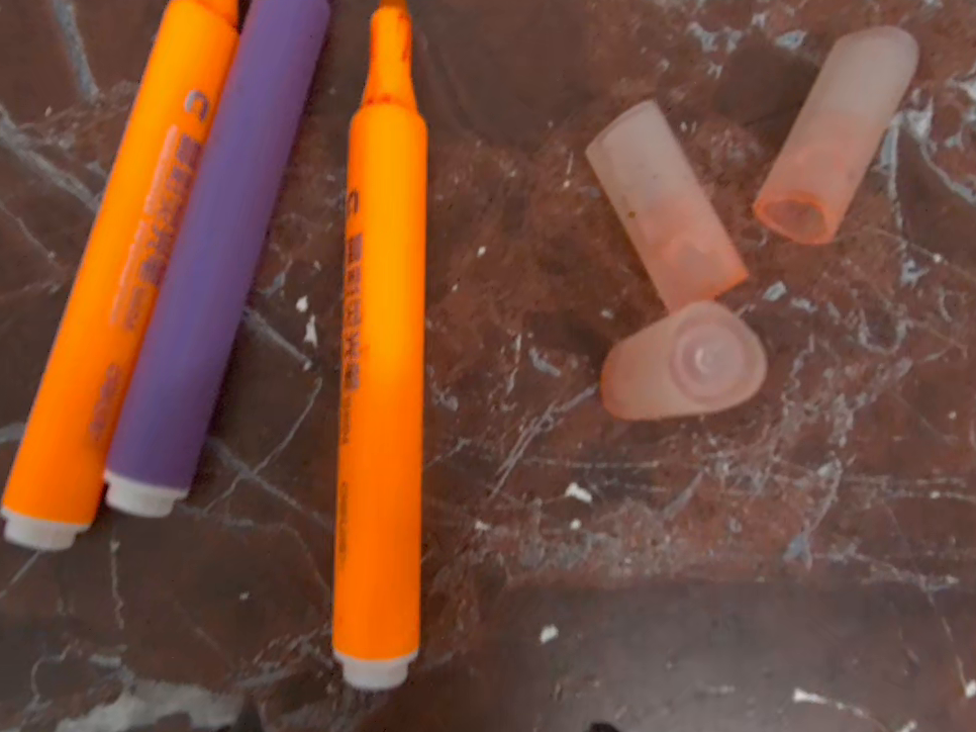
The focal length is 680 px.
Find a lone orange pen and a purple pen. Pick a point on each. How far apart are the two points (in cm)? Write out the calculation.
Lone orange pen: pixel (380, 362), depth ~ 12.3 cm
Purple pen: pixel (225, 215), depth ~ 12.7 cm
Difference across the image ~ 3.9 cm
Depth difference = 12.7 - 12.3 = 0.4 cm
Total distance = sqrt(difference across the image**2 + depth difference**2) = sqrt(3.9**2 + 0.4**2) = 3.9 cm
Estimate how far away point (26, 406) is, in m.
0.136
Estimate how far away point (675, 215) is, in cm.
12.5
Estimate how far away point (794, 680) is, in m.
0.130
